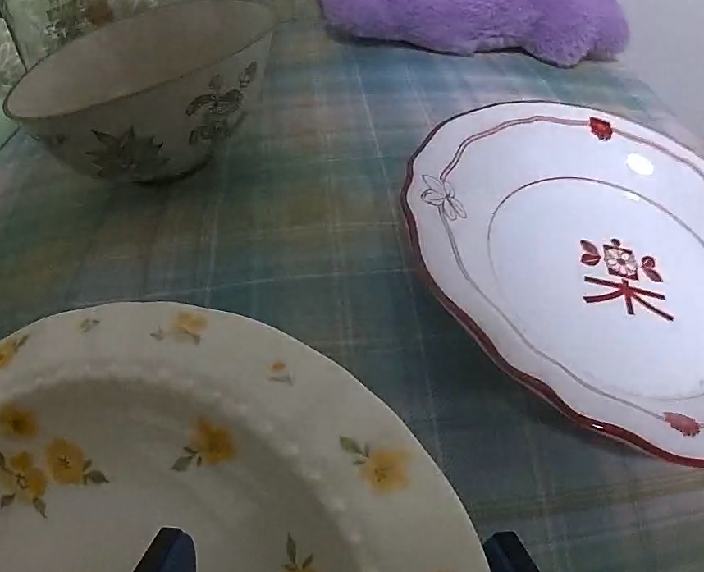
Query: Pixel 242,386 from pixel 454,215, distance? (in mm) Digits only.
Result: 93
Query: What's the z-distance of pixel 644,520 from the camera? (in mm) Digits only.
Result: 123
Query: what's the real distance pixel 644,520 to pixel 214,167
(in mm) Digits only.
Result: 231
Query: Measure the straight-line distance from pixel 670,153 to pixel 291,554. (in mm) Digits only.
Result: 235
